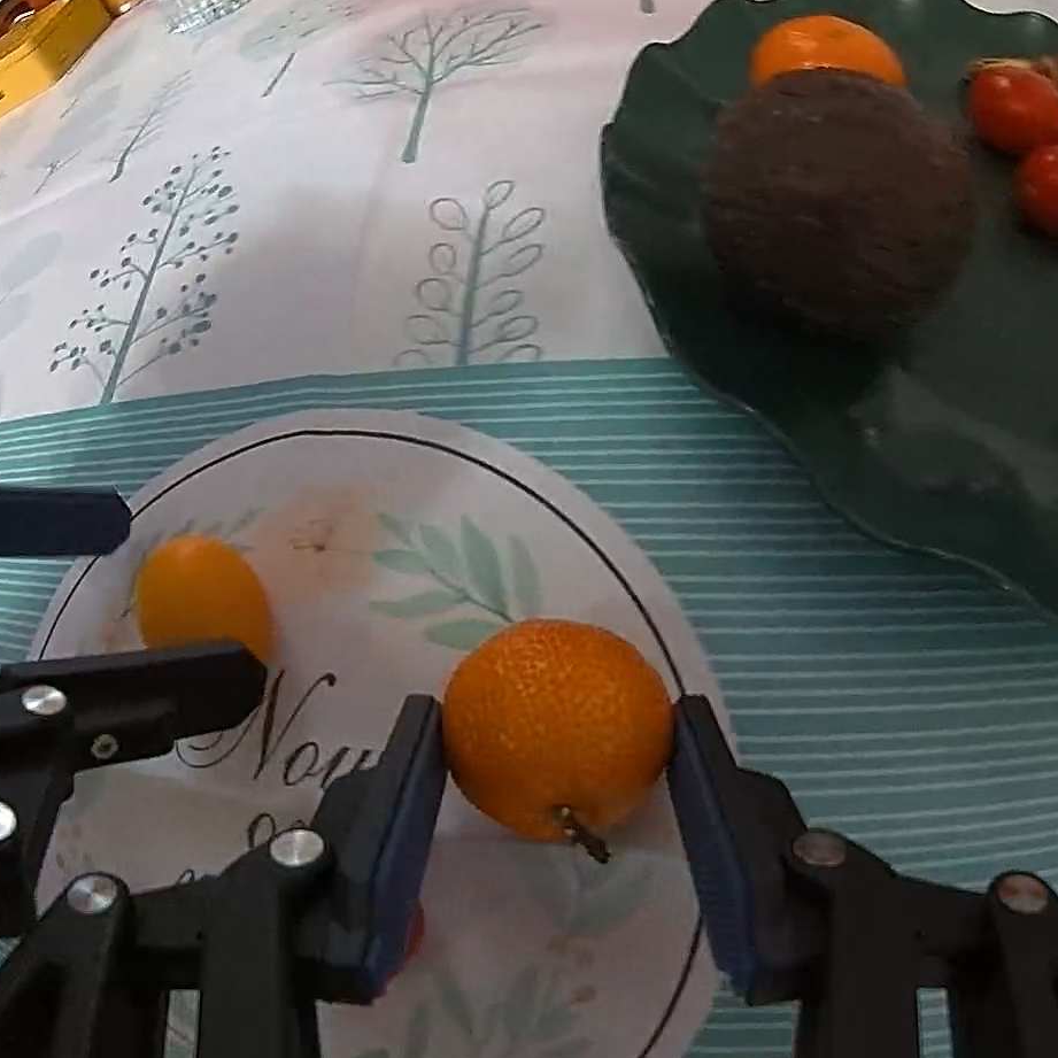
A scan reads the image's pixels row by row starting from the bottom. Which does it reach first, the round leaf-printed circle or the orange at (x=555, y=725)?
the orange
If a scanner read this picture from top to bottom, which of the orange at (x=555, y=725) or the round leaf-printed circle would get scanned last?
the orange
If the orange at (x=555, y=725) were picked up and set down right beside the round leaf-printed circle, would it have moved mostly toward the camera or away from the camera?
away from the camera
